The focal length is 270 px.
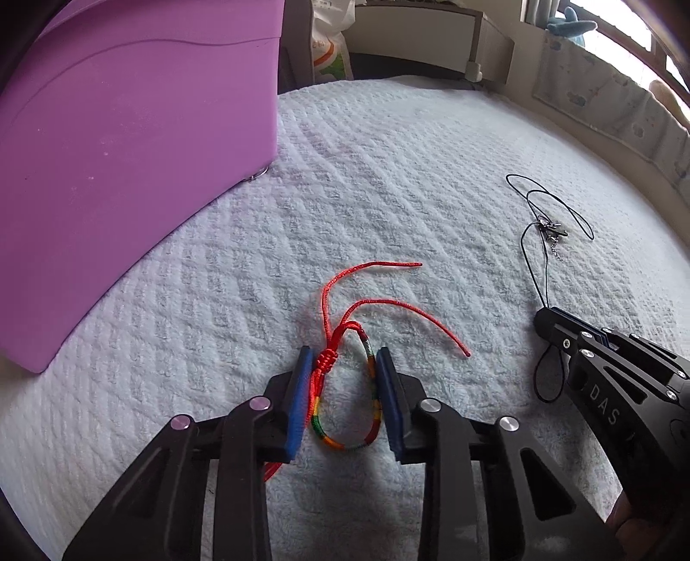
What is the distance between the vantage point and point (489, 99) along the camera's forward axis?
1.829 ft

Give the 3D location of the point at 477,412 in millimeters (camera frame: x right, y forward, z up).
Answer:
(62, 103, -58)

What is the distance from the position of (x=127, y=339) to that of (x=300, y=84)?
0.675 metres

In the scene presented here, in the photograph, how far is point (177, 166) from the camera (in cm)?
13.5

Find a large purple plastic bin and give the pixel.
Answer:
[130, 173]

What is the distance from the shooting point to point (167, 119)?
10.6 centimetres

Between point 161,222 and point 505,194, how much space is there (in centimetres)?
29.3

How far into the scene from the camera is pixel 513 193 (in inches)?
8.41

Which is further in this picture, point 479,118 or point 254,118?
point 479,118

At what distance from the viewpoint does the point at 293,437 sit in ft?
0.226

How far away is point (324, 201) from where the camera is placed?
0.606ft

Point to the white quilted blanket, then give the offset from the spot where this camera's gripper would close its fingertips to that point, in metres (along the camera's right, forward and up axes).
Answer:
(388, 173), offset (0.037, 0.080, 0.133)

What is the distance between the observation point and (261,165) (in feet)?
0.679

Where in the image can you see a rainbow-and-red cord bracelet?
(345, 445)

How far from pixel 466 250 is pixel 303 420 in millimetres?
143

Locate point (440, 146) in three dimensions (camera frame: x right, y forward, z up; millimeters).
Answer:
(109, 260, 164)

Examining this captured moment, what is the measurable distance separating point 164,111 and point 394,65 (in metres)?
0.810

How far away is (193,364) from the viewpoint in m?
0.111

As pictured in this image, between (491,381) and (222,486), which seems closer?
(222,486)

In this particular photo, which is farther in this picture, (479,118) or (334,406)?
(479,118)
